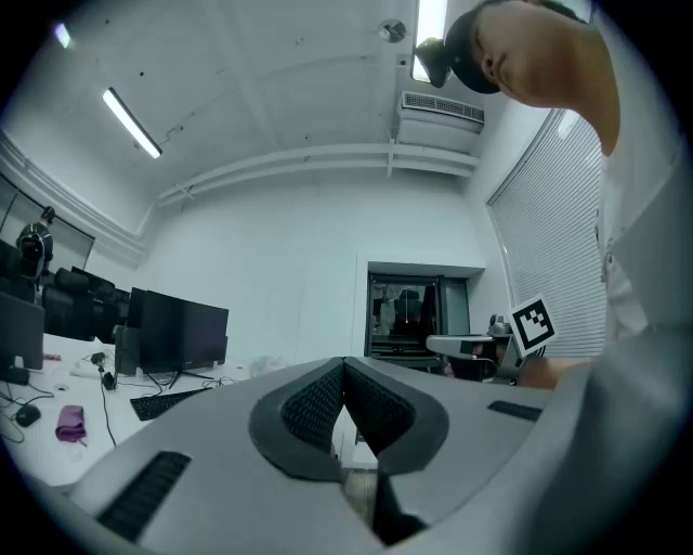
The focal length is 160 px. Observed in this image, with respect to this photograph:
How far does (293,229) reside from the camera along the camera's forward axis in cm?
164.2

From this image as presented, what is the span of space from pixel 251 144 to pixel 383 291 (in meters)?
2.61

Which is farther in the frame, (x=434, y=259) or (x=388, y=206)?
(x=388, y=206)

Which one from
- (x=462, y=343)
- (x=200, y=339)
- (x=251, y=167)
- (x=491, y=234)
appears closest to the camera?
(x=462, y=343)

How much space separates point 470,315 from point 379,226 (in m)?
1.35

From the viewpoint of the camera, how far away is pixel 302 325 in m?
1.33

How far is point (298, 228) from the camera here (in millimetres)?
1638

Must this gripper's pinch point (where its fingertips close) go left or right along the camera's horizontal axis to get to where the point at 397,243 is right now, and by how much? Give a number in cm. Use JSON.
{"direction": "right", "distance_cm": 49.6}

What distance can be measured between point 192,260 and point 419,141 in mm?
3154

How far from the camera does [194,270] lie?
5.496 feet

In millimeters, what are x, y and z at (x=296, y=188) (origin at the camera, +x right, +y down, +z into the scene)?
(-591, -1129, 1845)

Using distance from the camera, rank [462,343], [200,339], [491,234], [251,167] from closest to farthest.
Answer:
[462,343], [200,339], [491,234], [251,167]

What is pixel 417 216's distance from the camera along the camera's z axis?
152.7cm

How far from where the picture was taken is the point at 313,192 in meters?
1.78

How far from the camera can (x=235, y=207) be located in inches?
74.79

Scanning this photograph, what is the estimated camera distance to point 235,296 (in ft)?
4.89

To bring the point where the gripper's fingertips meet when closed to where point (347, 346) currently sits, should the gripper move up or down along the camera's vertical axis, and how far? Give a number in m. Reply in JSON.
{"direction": "down", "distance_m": 0.484}

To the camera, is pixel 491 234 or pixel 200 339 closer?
pixel 200 339

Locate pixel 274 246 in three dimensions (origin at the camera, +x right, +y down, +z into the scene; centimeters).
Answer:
(-71.6, -33.1, 160.4)

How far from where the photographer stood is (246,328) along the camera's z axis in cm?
137.4

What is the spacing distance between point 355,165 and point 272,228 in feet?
3.69

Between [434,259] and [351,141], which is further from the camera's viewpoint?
[351,141]

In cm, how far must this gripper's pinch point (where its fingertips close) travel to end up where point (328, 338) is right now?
124.8

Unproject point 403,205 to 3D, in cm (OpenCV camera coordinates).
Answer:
(63.0, -77.3, 158.5)

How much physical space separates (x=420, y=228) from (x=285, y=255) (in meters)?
1.36

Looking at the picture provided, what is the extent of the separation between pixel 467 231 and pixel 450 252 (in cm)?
35.6

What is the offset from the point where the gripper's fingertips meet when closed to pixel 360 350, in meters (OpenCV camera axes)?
(0.116, 0.495, 1.067)
